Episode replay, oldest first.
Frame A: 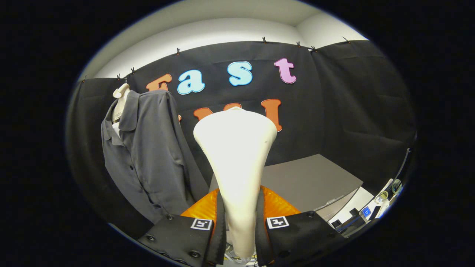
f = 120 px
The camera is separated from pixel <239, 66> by 87.0 cm.
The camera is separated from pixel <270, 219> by 6.7 cm.
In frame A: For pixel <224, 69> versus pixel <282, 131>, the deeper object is pixel <282, 131>.
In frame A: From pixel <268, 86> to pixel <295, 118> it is 41.4 cm.
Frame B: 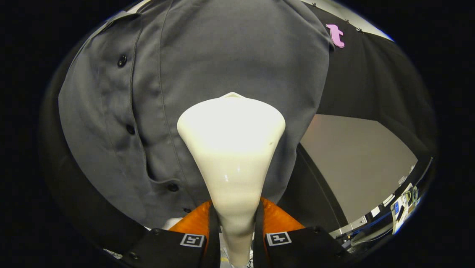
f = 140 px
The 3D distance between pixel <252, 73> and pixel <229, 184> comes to 13.7 cm.
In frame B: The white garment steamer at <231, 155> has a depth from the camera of 11.2 cm.
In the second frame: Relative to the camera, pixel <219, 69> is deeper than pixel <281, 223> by 5.3 cm.
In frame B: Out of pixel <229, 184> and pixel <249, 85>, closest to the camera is pixel <229, 184>.
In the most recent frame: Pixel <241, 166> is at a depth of 11.2 cm.
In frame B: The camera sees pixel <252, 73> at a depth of 14.2 cm.
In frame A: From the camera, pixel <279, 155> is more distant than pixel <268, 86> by 18.7 cm.
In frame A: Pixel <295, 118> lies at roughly 104.3 cm from the camera.
